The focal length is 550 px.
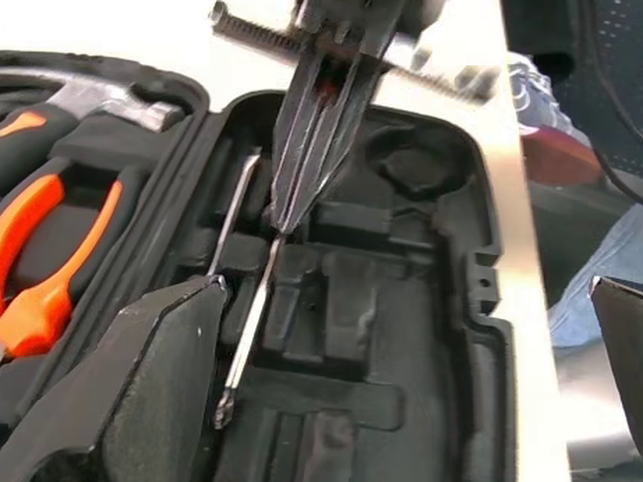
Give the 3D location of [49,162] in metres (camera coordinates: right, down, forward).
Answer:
(-0.122, -0.035, 0.258)

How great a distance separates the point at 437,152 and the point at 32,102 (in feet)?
0.699

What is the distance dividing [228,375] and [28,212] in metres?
0.111

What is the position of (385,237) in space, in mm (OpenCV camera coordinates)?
(30, -2, 256)

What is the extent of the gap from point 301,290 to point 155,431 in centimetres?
15.0

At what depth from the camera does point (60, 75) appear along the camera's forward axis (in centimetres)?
31.0

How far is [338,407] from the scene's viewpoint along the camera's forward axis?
19.7 centimetres

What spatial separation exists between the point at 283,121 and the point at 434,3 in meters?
0.078

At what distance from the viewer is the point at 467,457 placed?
0.581 ft

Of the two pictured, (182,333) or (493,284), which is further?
(493,284)

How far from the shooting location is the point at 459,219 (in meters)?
0.260

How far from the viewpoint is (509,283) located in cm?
25.7

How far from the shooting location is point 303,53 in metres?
0.224

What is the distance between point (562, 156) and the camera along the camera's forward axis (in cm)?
88.0

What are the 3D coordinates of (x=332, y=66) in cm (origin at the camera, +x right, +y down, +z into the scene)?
(0.5, -7.1, 22.5)

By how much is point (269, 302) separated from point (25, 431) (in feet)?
0.514

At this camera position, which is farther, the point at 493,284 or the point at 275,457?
the point at 493,284

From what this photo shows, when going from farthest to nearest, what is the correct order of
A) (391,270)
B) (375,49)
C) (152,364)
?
(391,270) > (375,49) > (152,364)

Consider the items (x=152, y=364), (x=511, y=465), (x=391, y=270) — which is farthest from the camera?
(x=391, y=270)

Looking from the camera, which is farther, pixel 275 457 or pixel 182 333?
pixel 275 457

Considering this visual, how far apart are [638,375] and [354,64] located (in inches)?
6.43

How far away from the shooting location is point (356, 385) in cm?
20.5

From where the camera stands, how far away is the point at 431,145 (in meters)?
0.309
